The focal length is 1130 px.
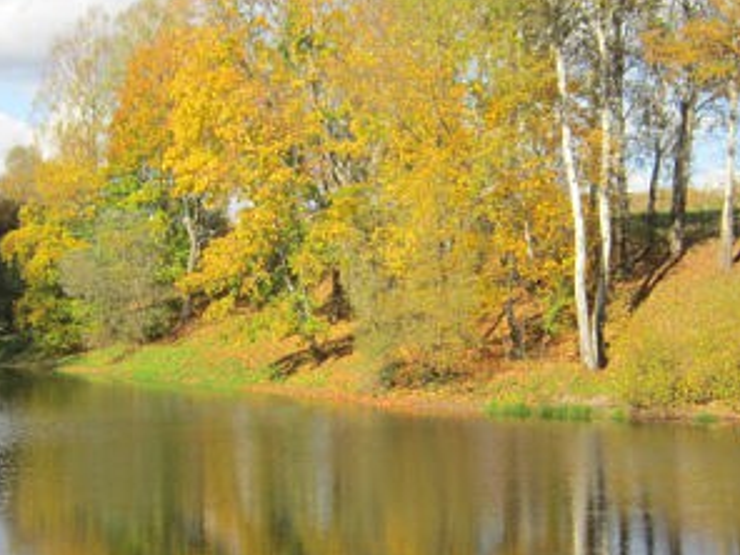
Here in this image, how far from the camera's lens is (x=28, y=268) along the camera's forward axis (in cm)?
4107

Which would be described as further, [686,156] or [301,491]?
[686,156]

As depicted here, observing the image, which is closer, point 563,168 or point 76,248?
point 563,168

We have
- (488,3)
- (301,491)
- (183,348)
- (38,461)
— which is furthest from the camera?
(183,348)

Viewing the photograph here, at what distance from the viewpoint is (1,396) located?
30.1 meters

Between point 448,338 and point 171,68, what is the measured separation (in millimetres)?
15724

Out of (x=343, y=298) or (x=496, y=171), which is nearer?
(x=496, y=171)

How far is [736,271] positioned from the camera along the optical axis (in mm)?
27777

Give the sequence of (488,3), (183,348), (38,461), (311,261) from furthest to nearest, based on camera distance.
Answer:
(183,348), (311,261), (488,3), (38,461)

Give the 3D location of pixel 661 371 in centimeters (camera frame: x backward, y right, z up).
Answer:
(-2262, 550, -182)

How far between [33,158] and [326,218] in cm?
2652

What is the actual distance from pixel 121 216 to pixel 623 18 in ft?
58.0

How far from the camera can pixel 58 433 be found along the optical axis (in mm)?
21584

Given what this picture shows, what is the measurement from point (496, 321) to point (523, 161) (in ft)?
17.5

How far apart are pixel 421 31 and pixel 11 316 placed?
27.6 meters

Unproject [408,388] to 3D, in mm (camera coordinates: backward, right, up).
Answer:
(-26901, 878, -2620)

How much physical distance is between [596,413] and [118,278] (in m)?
19.0

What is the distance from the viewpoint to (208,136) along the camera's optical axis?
1237 inches

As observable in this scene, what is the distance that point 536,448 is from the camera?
18796mm

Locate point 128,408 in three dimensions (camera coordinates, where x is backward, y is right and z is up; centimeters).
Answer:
(-2633, -571, -311)

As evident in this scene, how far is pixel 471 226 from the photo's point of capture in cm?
2596

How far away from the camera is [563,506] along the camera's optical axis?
46.1 ft

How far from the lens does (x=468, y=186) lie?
2579 cm
